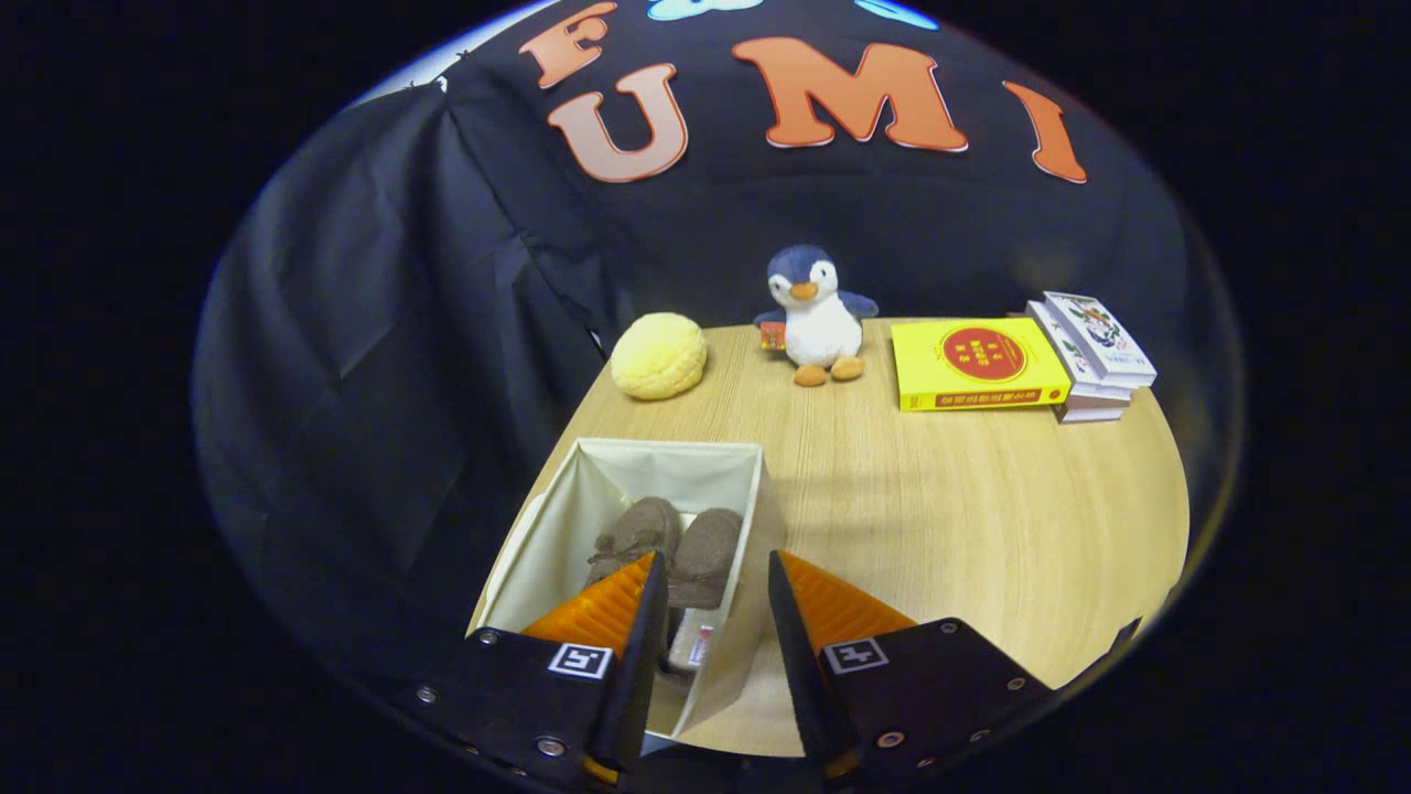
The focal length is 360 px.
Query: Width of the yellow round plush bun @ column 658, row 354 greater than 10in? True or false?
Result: false
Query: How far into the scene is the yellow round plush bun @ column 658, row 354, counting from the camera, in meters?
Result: 0.540m
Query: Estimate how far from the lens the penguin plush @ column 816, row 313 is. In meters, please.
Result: 0.492m
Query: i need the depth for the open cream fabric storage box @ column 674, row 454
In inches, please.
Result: 12.3in
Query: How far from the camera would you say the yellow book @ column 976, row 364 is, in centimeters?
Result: 42.1cm
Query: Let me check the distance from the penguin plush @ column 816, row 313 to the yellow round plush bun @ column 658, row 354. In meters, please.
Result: 0.245m
